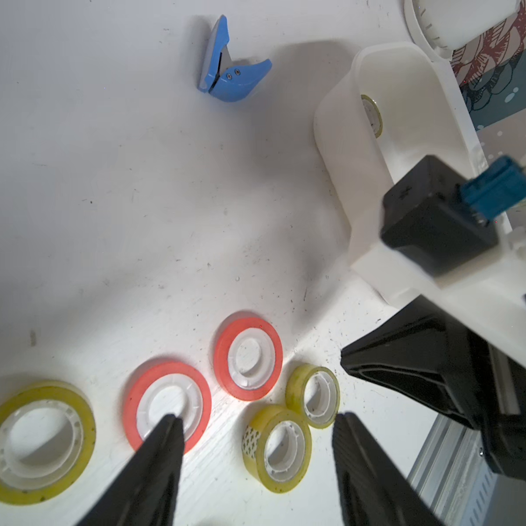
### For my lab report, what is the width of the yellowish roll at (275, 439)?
The yellowish roll at (275, 439) has a width of 0.053 meters.

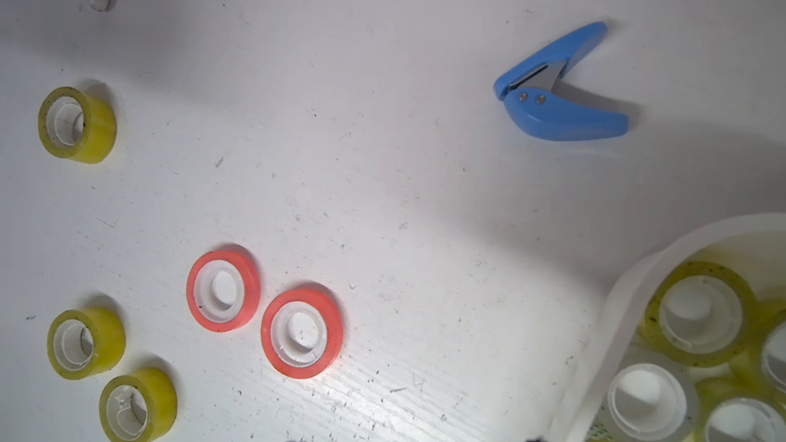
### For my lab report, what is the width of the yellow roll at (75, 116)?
The yellow roll at (75, 116) has a width of 0.054 meters.

